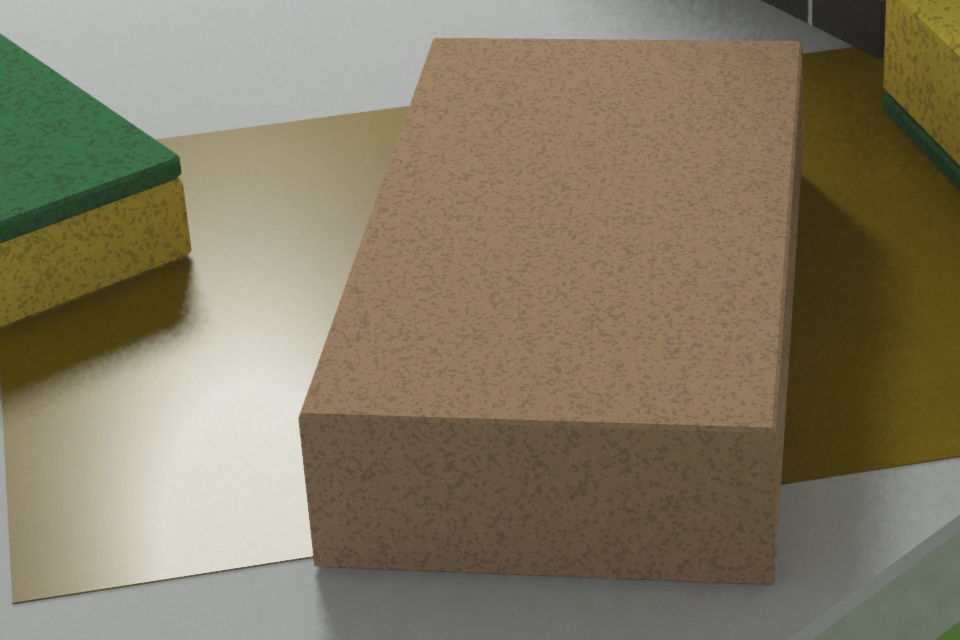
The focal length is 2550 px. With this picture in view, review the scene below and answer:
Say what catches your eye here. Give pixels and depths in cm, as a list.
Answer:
- box (569, 318): 55.5 cm

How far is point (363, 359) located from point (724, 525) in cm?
8.5

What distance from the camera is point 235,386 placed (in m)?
0.61

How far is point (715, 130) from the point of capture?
2.058 feet

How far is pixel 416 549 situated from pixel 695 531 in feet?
0.20

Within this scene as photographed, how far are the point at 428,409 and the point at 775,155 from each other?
13.3cm

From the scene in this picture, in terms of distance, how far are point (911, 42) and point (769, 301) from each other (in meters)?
0.16

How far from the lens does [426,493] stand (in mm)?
534

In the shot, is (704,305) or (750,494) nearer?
(750,494)

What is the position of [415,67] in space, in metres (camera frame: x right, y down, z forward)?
(-0.019, -0.075, 0.760)

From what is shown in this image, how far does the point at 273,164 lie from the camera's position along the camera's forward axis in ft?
2.33

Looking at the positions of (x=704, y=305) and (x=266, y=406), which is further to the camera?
(x=266, y=406)

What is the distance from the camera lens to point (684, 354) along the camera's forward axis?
0.54 meters

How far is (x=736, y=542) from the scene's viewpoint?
53.0 cm

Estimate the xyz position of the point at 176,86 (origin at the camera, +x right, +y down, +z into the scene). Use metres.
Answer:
(-0.090, -0.069, 0.758)

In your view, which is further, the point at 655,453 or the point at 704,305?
the point at 704,305

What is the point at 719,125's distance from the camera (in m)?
0.63

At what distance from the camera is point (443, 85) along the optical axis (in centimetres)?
65.7
